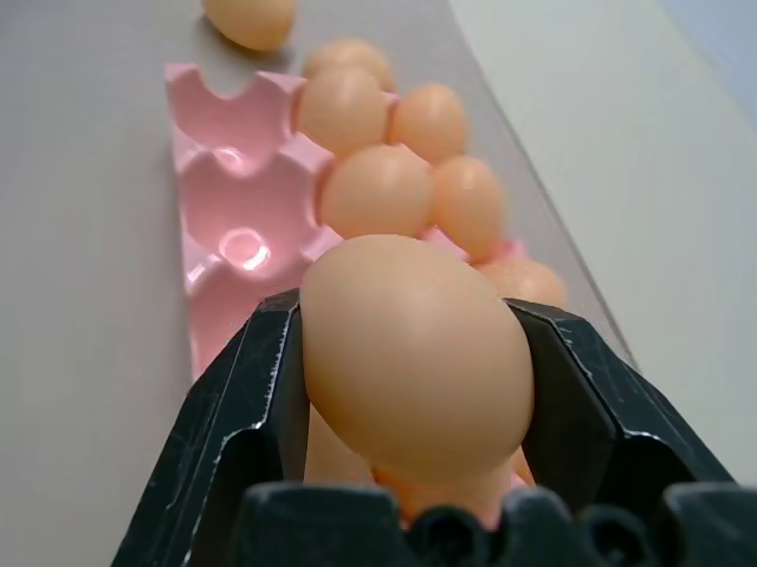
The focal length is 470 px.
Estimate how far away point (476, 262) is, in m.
0.20
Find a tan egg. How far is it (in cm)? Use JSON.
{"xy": [419, 372], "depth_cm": 7.3}
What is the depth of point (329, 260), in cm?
9.0
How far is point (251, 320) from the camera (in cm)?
7.8
